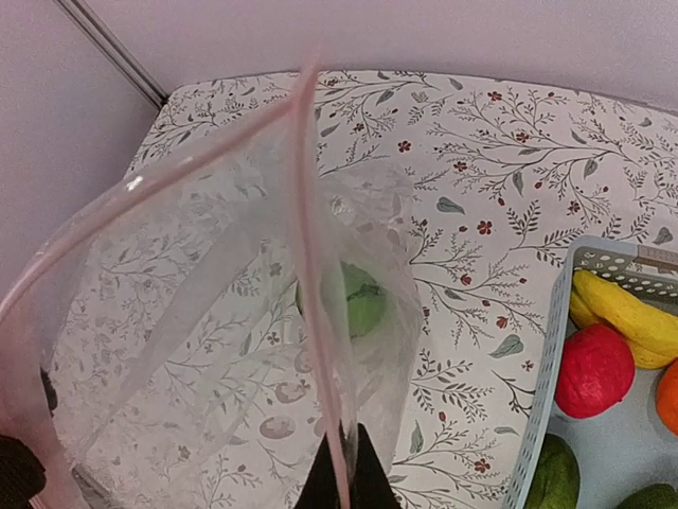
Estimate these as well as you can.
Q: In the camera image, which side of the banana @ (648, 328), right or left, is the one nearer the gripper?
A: left
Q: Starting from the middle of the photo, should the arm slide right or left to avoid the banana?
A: left
